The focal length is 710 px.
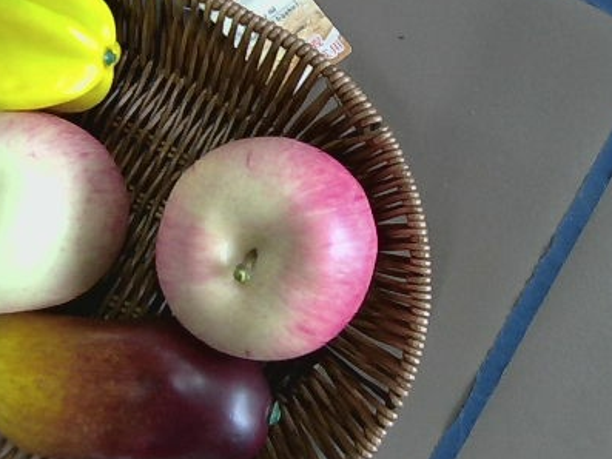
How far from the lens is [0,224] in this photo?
10.21 inches

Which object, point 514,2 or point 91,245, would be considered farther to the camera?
point 514,2

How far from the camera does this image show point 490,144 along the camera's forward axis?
1.032 ft

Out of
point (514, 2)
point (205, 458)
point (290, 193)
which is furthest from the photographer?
point (514, 2)

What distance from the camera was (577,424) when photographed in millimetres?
315

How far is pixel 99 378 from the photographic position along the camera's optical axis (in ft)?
0.896

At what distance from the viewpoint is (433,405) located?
32.1 centimetres

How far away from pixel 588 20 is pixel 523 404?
0.572 ft

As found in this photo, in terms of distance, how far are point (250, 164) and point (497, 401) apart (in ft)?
0.526

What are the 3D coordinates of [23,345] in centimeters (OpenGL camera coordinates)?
(-10.6, -4.3, -28.1)

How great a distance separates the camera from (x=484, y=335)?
317mm

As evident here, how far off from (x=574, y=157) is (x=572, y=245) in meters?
0.039

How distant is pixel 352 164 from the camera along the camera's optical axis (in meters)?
0.294

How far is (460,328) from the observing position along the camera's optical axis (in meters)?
0.319

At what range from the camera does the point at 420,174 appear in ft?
1.045

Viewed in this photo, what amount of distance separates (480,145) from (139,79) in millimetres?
157

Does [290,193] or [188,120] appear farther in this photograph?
[188,120]

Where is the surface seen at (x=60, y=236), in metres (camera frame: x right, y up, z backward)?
(-0.090, -0.002, -0.271)

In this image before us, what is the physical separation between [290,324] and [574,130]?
0.160m

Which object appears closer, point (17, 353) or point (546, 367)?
point (17, 353)

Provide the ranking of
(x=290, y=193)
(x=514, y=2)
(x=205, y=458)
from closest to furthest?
(x=290, y=193) → (x=205, y=458) → (x=514, y=2)

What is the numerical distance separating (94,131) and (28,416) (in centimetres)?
12.4

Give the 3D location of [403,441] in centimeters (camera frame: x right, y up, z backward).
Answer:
(4.3, -9.4, -32.3)
